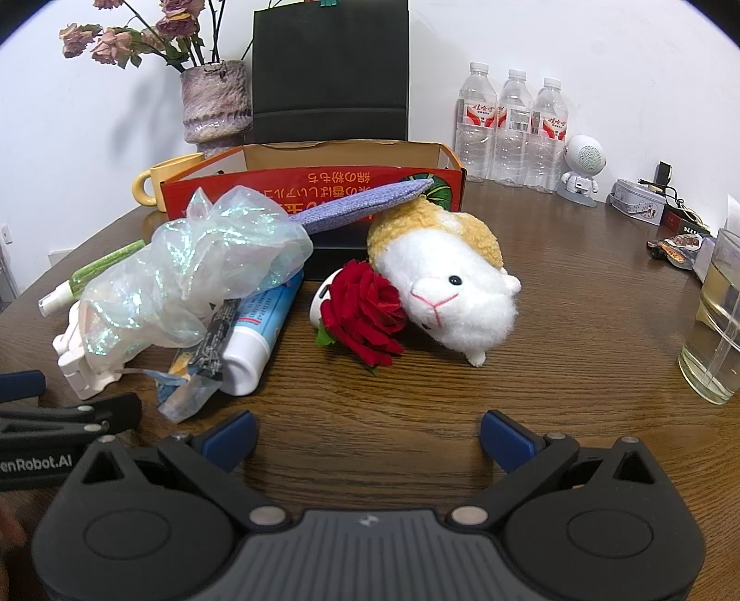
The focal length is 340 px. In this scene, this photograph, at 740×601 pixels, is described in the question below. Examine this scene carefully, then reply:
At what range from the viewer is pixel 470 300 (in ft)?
0.507

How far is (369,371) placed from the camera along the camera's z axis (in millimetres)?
186

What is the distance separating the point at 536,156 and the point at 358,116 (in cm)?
32.7

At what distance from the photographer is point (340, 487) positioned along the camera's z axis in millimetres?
133

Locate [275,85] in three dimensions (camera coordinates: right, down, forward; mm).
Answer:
(-152, -393, 428)

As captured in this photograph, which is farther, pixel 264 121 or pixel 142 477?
pixel 264 121

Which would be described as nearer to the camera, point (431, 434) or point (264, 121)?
point (431, 434)

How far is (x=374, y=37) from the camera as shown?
36.4cm

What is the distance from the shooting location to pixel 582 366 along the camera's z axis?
0.615 feet

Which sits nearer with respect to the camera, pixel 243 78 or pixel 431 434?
pixel 431 434

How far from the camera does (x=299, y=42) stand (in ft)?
1.241

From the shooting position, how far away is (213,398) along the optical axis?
0.168m

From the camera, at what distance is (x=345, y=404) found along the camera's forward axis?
16.8cm

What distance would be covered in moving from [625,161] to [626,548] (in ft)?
2.535

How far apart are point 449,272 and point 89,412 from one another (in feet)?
0.556

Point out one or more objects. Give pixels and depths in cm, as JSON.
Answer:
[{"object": "table", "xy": [578, 323], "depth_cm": 22.3}]

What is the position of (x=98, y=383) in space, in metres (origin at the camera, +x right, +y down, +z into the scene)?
(-0.172, 0.032, 0.165)

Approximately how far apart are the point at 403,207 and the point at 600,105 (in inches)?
23.87
